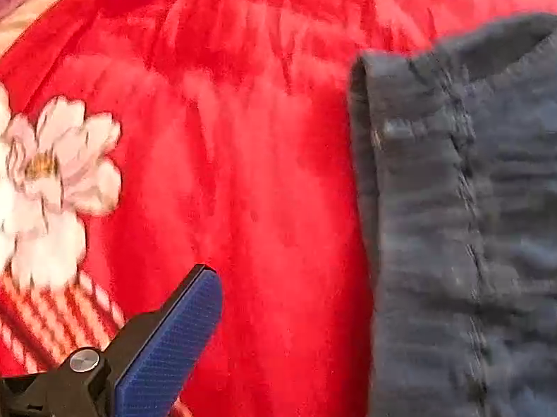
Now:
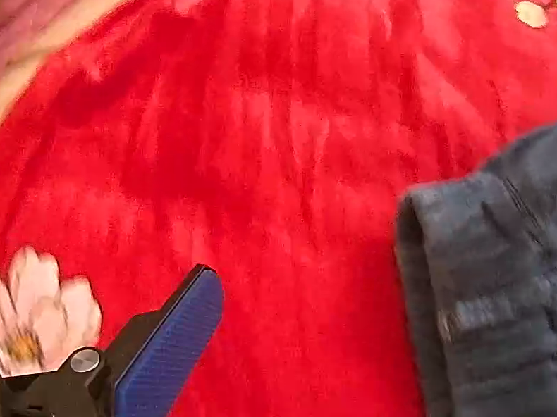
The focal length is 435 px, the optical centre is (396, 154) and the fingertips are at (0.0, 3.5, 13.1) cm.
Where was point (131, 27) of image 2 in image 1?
out of view
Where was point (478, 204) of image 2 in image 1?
[406, 62]
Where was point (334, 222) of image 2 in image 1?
[305, 79]
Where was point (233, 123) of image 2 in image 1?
[238, 21]
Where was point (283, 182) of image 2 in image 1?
[271, 55]
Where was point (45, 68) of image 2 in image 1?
out of view
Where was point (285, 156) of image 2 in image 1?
[274, 41]
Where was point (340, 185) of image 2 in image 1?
[311, 58]
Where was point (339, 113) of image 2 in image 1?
[316, 19]
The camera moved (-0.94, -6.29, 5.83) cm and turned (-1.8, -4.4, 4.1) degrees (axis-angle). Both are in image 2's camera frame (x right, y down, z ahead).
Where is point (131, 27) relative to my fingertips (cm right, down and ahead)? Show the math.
In image 1: out of view, so can't triangulate
Depth by eye ≈ 18.0 cm
Right of the camera ≈ -13.2 cm
Down from the camera ≈ -6.3 cm
From the fingertips = (right, down, depth) - fingertips = (-13.2, -6.3, 18.0) - (0.0, 3.5, 13.1) = (-13.2, -9.8, 4.9) cm
Is that point where the fingertips would close? no
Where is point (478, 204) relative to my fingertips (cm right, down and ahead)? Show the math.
In image 1: (406, 62)
Lens distortion: small
Corrected for the turn = (406, 62) rotated by (1.8, 4.4, -4.1) degrees = (433, 46)
Disparity in y = 46 - 204 = -158 px
Pixels from centre = 46 - 154 = -108 px
Depth = (focal length × move down - pixels from centre × move ahead) / disparity = (435 × (-6.29) - (-108) × 5.83) / (-158) = (-2736.15 - (-629.64)) / (-158) = -2106.51 / (-158) = 13.3 cm
Right of the camera = (x - centre x) × depth / focal length = (478 - 396) × 13.3 / 435 = 2.5 cm
Down from the camera = (y - centre y) × depth / focal length = (204 - 154) × 13.3 / 435 = 1.5 cm
From the fingertips = (right, down, depth) - fingertips = (2.5, 1.5, 13.3) - (0.0, 3.5, 13.1) = (2.5, -2.0, 0.2) cm
Is that point where the fingertips would close? maybe
